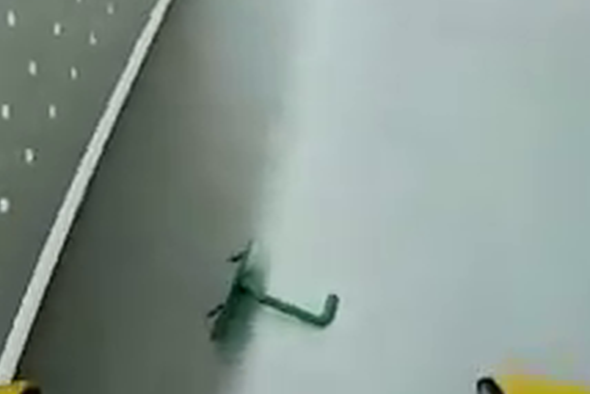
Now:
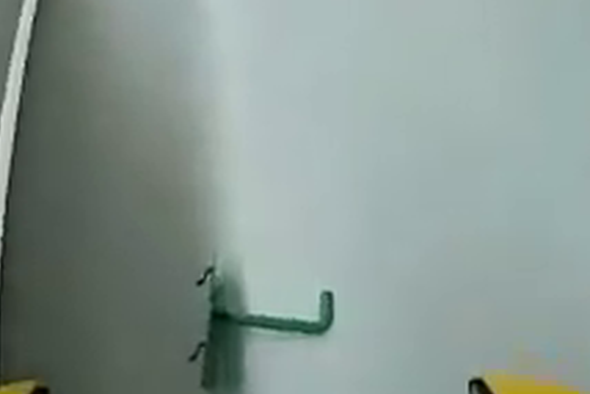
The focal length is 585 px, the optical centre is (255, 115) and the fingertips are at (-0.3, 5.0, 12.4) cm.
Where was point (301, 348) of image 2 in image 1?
[305, 334]
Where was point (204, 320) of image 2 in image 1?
[227, 289]
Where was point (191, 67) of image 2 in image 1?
[275, 101]
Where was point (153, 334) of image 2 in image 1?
[177, 297]
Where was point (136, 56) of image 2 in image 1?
[232, 83]
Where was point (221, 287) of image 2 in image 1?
[250, 269]
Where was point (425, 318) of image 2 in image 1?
[423, 334]
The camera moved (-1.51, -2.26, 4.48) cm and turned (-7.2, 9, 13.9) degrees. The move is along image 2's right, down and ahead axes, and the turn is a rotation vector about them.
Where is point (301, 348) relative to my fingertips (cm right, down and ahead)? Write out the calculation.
Same point in image 1: (305, 334)
Lens distortion: large, but it has little effect on this depth
Without the rotation = (305, 334) rotated by (7.2, -9, -13.9) degrees = (254, 246)
Parallax in y = 246 - 348 = -102 px
Pixels from centre = 246 - 115 = 131 px
Depth = (focal length × move down - pixels from centre × move ahead) / parallax = (585 × (-2.26) - 131 × 4.48) / (-102) = (-1322.1 - 586.88) / (-102) = -1908.98 / (-102) = 18.7 cm
Right of the camera ≈ 1.6 cm
Down from the camera ≈ 7.9 cm
From the fingertips = (right, down, depth) - fingertips = (1.6, 7.9, 18.7) - (-0.3, 5.0, 12.4) = (1.9, 2.9, 6.3) cm
Between the fingers? no
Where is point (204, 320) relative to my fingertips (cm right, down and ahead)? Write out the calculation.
Same point in image 1: (227, 289)
Lens distortion: small
Without the rotation = (227, 289) rotated by (7.2, -9, -13.9) degrees = (170, 227)
Parallax in y = 227 - 320 = -93 px
Pixels from centre = 227 - 115 = 112 px
Depth = (focal length × move down - pixels from centre × move ahead) / parallax = (585 × (-2.26) - 112 × 4.48) / (-93) = (-1322.1 - 501.76) / (-93) = -1823.86 / (-93) = 19.6 cm
Right of the camera ≈ -1.8 cm
Down from the camera ≈ 7.2 cm
From the fingertips = (right, down, depth) - fingertips = (-1.8, 7.2, 19.6) - (-0.3, 5.0, 12.4) = (-1.5, 2.2, 7.2) cm
Between the fingers? no
